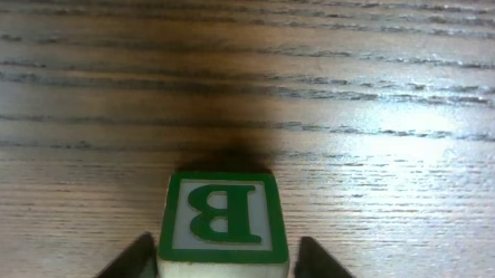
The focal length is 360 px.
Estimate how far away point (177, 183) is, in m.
0.096
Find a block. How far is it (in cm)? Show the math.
Position in the image: (224, 264)
Endpoints: (159, 247), (286, 247)
Apparent span = 286 − 159 = 127 px
Real span ≈ 2.9 cm
Depth = focal length × real span ÷ apparent span = 360 × 2.9 ÷ 127 = 8.2 cm
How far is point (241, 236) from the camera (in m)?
0.084
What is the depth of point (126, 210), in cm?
11.2
